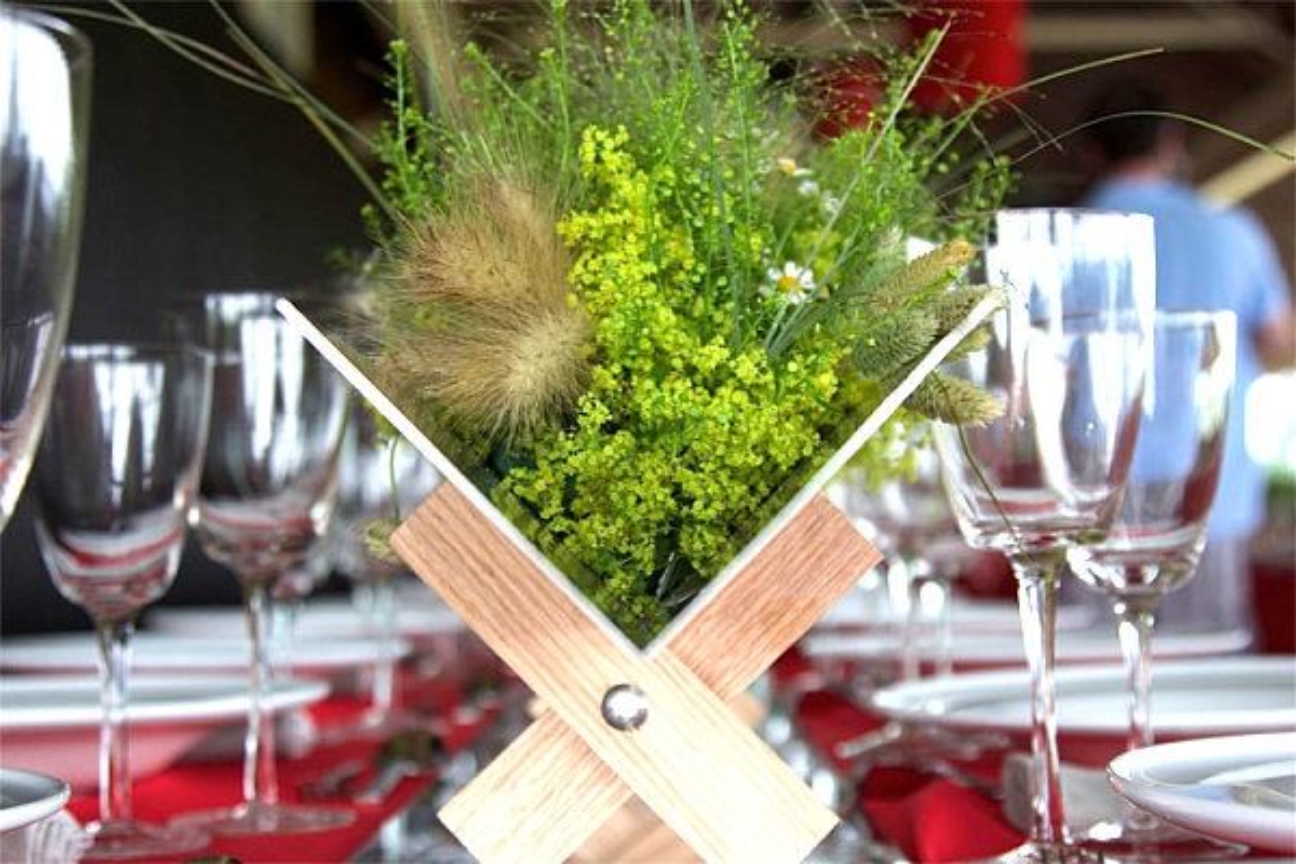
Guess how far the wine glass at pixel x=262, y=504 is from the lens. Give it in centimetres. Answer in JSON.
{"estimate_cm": 111}
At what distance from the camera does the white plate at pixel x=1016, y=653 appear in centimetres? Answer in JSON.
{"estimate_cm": 137}
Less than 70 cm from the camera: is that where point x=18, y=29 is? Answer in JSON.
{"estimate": false}
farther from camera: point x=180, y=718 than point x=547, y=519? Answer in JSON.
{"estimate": true}
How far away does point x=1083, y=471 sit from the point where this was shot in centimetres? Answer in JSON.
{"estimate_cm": 92}
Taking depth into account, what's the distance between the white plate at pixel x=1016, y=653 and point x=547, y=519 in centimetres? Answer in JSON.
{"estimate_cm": 56}
